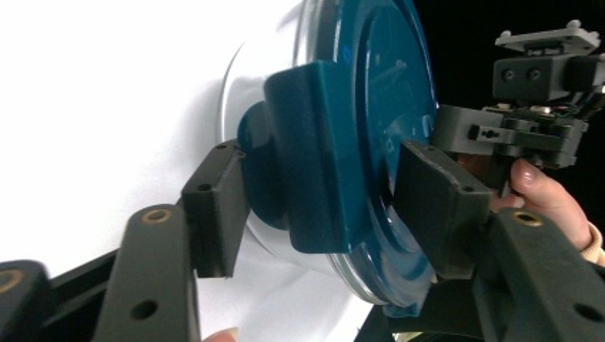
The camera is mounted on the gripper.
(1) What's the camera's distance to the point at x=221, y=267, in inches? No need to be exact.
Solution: 3 inches
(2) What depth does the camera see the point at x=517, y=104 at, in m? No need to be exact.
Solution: 0.24 meters
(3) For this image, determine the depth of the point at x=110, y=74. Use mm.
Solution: 121 millimeters
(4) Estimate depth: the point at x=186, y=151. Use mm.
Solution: 138 millimeters
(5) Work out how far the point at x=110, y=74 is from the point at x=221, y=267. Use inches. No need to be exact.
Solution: 4 inches
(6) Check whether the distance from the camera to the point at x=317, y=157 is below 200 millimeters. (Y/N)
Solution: Y
